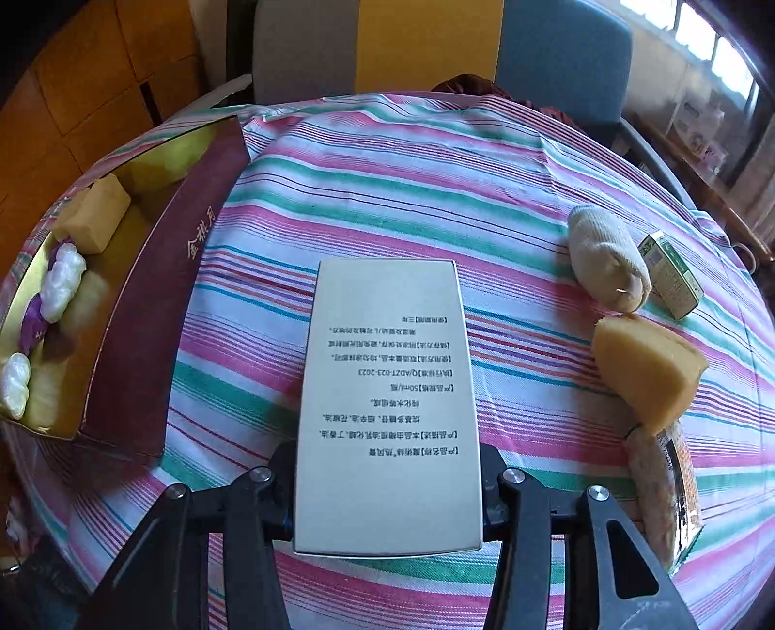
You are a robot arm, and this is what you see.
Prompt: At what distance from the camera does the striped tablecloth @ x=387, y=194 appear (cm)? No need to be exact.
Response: ~20 centimeters

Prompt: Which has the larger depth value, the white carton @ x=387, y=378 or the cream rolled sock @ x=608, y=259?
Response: The cream rolled sock

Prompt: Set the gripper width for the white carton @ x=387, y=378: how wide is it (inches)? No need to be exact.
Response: ~2 inches

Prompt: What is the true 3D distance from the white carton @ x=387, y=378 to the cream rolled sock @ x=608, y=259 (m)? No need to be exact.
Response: ~0.15 meters

